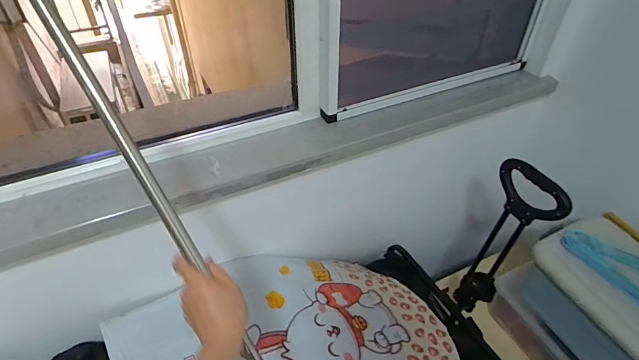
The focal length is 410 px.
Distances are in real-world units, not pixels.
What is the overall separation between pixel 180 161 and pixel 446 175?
35.40 inches

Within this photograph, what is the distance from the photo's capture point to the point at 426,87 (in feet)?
3.690

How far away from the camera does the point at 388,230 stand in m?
1.491

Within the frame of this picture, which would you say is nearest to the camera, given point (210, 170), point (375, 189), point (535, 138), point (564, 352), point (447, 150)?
point (210, 170)

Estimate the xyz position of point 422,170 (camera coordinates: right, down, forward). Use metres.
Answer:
(0.343, -0.030, 1.358)

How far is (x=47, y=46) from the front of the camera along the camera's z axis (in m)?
2.060

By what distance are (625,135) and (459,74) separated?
1.360ft

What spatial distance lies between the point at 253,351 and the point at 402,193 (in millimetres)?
1001

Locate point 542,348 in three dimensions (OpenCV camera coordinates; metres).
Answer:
(0.550, 0.415, 1.008)

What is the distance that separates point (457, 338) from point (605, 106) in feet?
2.134

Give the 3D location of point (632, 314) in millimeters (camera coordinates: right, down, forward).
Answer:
(629, 270, 821)

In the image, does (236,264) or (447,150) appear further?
(447,150)

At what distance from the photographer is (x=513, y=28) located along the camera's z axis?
101.7 cm

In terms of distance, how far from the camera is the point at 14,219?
25.94 inches

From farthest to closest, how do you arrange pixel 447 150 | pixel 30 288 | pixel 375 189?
pixel 375 189 > pixel 447 150 > pixel 30 288

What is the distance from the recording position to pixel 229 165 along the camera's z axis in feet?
2.551

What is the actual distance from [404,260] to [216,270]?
710 millimetres

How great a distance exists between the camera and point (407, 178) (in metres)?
1.391

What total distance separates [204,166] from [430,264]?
0.996 meters

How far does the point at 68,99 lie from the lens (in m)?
2.139

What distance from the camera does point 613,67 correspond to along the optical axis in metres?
0.888

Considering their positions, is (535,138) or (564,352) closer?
(564,352)

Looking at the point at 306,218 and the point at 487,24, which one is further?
the point at 306,218
